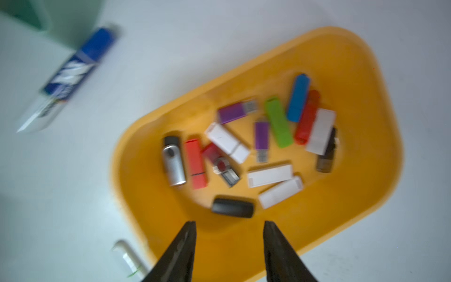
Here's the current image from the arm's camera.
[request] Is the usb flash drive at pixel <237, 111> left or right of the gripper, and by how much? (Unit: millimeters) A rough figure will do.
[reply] right 12 mm
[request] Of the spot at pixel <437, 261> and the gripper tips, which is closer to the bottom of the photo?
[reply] the spot at pixel <437, 261>
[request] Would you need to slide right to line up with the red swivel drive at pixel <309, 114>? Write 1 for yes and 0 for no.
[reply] 1
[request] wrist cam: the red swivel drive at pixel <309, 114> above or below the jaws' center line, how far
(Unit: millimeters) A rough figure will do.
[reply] up 31 mm
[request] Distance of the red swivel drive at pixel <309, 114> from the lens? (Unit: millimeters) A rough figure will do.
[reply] around 186 mm
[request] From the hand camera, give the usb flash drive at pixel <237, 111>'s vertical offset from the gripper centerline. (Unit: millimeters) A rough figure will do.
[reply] up 36 mm
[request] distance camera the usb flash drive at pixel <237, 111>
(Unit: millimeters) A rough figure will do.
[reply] around 179 mm
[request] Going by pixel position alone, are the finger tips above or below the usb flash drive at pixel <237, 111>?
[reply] below
